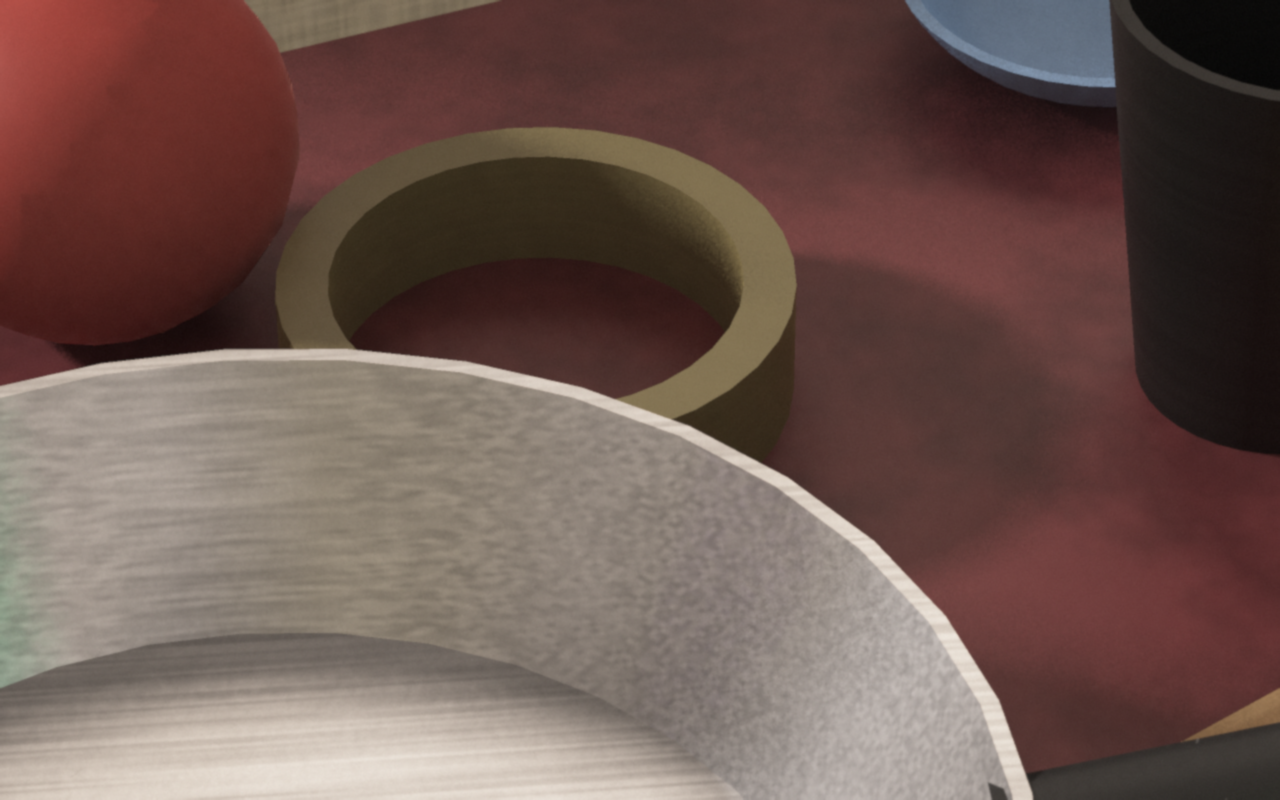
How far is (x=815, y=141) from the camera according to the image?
865 millimetres

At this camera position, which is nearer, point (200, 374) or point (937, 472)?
point (200, 374)

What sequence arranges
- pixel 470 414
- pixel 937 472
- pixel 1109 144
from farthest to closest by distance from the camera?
pixel 1109 144
pixel 937 472
pixel 470 414

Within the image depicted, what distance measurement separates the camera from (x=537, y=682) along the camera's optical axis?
73.5 cm

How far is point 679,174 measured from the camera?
32.11 inches

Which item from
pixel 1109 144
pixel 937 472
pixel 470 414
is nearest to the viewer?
pixel 470 414

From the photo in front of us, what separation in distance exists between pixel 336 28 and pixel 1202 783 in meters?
0.522

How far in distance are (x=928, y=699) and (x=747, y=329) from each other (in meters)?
0.117

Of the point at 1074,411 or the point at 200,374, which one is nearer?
the point at 200,374

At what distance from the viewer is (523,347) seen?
0.814m

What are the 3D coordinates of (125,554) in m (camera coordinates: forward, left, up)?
(0.740, 0.088, -0.026)

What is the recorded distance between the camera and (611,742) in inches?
28.50

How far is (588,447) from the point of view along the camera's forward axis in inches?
28.72

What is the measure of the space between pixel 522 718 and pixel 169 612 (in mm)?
65

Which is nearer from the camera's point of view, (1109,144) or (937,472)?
(937,472)

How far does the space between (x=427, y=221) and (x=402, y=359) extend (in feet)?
0.288

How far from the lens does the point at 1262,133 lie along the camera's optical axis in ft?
2.408

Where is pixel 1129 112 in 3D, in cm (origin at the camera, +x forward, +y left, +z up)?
(75.8, -8.6, 5.0)

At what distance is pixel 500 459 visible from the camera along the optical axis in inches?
28.94

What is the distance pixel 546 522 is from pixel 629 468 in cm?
1.8

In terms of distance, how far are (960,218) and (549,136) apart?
0.083m

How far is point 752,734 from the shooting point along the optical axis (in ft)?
2.339

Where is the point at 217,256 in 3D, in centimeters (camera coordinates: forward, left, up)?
(78.6, 7.7, 2.6)
